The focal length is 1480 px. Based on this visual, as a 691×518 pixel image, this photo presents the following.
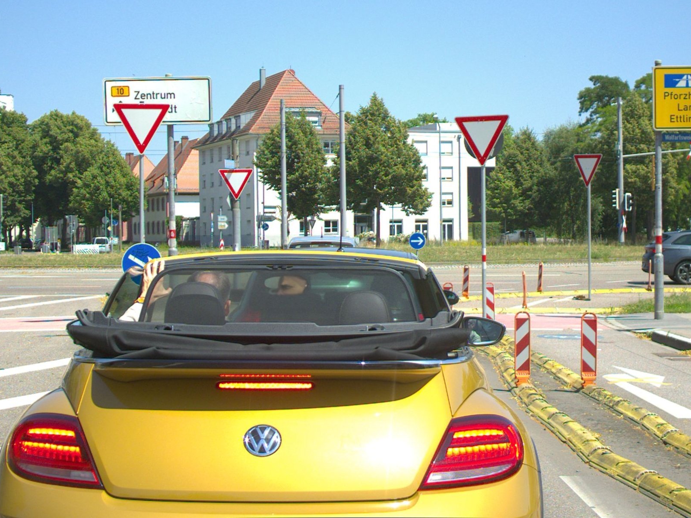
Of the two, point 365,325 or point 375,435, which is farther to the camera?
point 365,325

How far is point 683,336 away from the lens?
20.9 meters

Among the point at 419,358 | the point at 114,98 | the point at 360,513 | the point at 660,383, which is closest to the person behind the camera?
the point at 360,513

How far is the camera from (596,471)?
31.0ft

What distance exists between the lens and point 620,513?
8.16 metres

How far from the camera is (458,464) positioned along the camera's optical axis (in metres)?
4.53

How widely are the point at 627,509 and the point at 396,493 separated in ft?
13.7

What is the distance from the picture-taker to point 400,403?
181 inches

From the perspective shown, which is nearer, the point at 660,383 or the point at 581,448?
the point at 581,448

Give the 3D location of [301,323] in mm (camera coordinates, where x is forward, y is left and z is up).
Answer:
(5730, 170, -247)

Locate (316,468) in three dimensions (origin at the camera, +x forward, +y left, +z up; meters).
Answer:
(4.38, 0.08, -0.62)

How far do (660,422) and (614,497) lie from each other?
3.05 metres

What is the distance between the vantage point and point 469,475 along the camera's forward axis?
457 centimetres

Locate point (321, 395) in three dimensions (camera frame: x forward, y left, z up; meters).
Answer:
(4.54, 0.07, -0.42)

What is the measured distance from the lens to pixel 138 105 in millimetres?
21330

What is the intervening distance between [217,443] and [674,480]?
16.4 feet

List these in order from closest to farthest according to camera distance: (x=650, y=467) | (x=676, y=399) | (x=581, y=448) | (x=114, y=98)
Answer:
1. (x=650, y=467)
2. (x=581, y=448)
3. (x=676, y=399)
4. (x=114, y=98)

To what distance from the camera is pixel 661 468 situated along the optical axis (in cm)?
982

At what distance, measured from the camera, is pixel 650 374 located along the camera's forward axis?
16566mm

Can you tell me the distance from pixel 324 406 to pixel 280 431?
7.0 inches

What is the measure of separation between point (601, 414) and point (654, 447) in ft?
6.39

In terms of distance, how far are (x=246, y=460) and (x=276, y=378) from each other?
271 millimetres

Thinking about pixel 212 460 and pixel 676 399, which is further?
pixel 676 399
